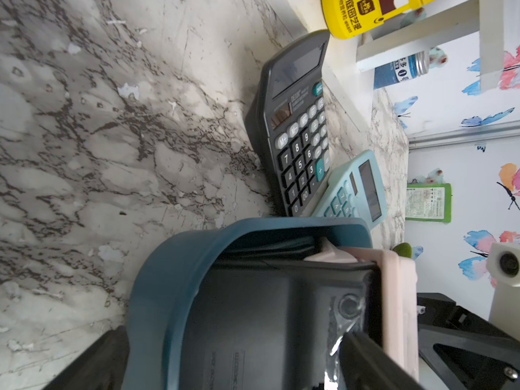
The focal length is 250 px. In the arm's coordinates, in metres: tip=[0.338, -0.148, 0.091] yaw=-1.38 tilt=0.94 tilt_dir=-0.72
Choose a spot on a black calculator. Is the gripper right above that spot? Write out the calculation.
Black calculator: at (258, 322)
Spot straight below the gripper: (136, 298)
Error right in the picture ≈ 0.029 m
Error up in the picture ≈ -0.004 m
Picture right, in the arm's axes = (cos(yaw), sin(yaw)) = (cos(-1.38), sin(-1.38)) = (0.190, -0.982)
Picture up, in the arm's axes = (-sin(yaw), cos(yaw)) = (0.982, 0.190)
Move = error right × picture right + error up × picture up = 0.029 × (0.190, -0.982) + (-0.004) × (0.982, 0.190) = (0.002, -0.029) m
Goal = tip + move = (0.338, -0.148) + (0.002, -0.029) = (0.340, -0.177) m
Distance to move = √(0.002² + (-0.029)²) = 0.029 m
Lined up (within 0.02 m)? 0.029 ≥ 0.02, so no
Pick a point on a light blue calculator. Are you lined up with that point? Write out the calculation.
Light blue calculator: at (355, 190)
Spot straight below the gripper: (136, 298)
Error right in the picture ≈ 0.272 m
Error up in the picture ≈ 0.075 m
Picture right, in the arm's axes = (cos(yaw), sin(yaw)) = (cos(-1.38), sin(-1.38)) = (0.190, -0.982)
Picture up, in the arm's axes = (-sin(yaw), cos(yaw)) = (0.982, 0.190)
Move = error right × picture right + error up × picture up = 0.272 × (0.190, -0.982) + 0.075 × (0.982, 0.190) = (0.125, -0.253) m
Goal = tip + move = (0.338, -0.148) + (0.125, -0.253) = (0.463, -0.401) m
Distance to move = √(0.125² + (-0.253)²) = 0.282 m
Lined up (within 0.02 m)? 0.282 ≥ 0.02, so no
